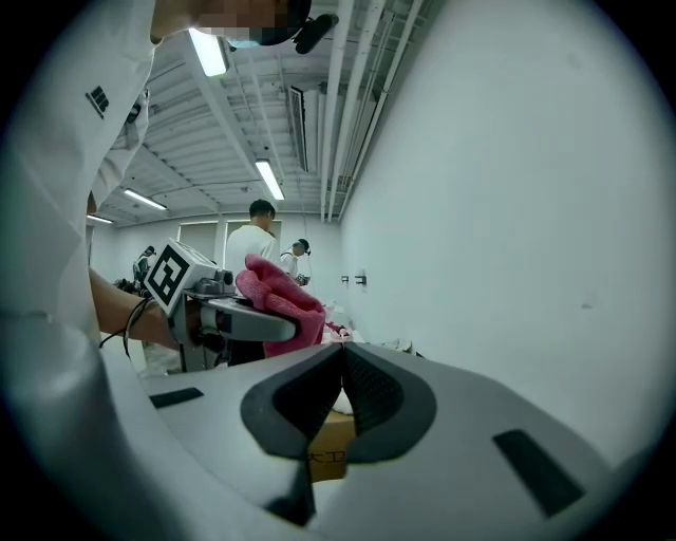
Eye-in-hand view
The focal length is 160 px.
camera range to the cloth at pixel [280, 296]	16 centimetres
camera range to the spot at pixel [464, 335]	49 centimetres
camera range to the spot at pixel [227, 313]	14 centimetres
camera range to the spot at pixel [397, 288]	109 centimetres
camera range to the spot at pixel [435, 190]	67 centimetres
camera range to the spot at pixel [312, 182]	301 centimetres
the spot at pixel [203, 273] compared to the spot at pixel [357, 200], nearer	The spot at pixel [203, 273]
